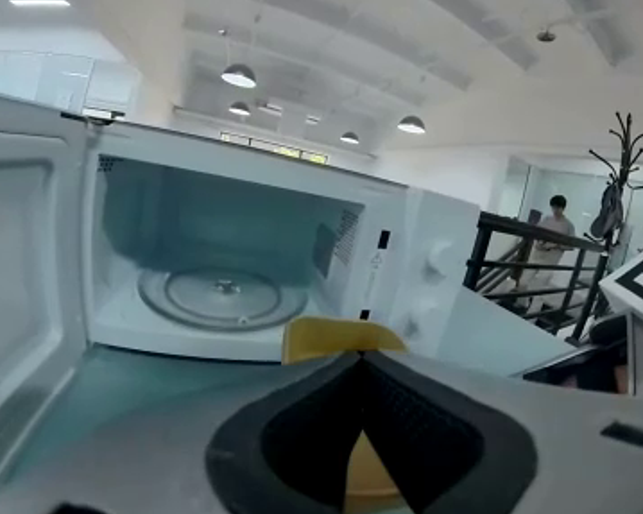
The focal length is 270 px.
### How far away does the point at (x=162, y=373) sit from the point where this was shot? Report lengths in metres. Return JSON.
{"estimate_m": 0.28}

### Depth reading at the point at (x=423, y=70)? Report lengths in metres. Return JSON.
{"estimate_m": 3.87}

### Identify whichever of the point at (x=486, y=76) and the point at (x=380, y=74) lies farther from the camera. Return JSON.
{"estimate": "point at (x=380, y=74)"}

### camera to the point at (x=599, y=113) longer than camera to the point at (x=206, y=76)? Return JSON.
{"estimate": false}

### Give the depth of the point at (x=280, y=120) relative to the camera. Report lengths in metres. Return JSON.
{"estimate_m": 5.34}

